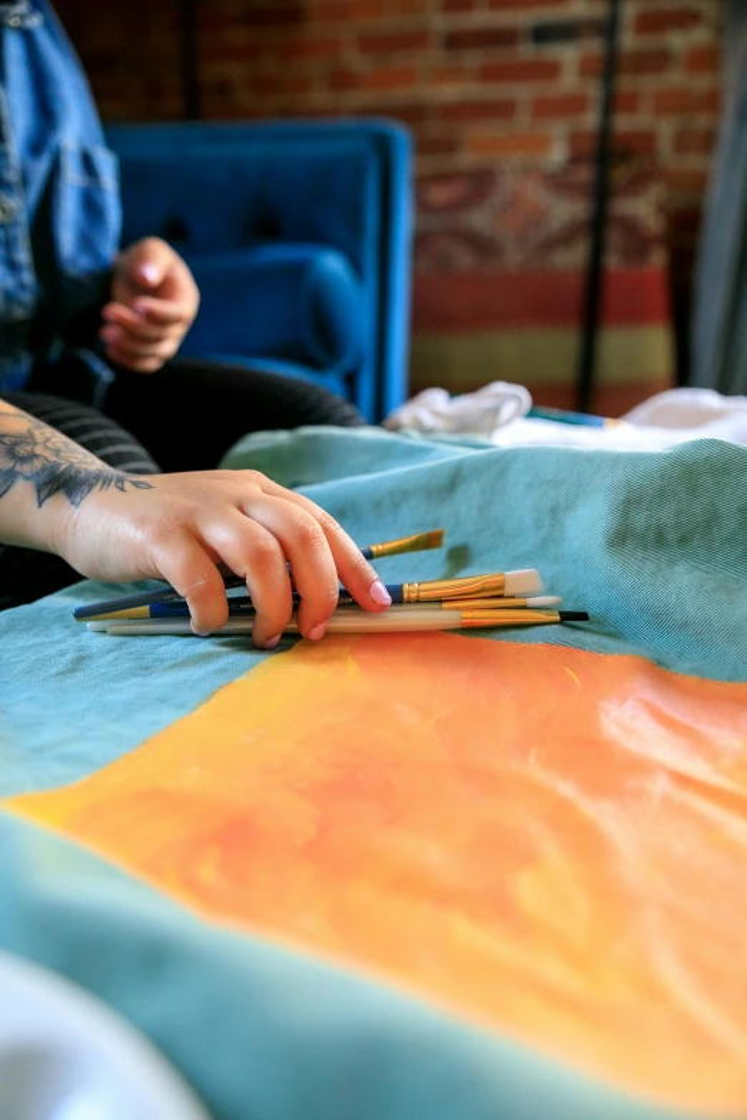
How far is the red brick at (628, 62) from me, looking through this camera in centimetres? 277 cm
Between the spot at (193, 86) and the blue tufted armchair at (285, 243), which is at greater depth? the spot at (193, 86)
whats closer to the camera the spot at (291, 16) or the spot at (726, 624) the spot at (726, 624)
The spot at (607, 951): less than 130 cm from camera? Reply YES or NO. YES
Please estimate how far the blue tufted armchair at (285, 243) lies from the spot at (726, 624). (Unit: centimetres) 153 cm
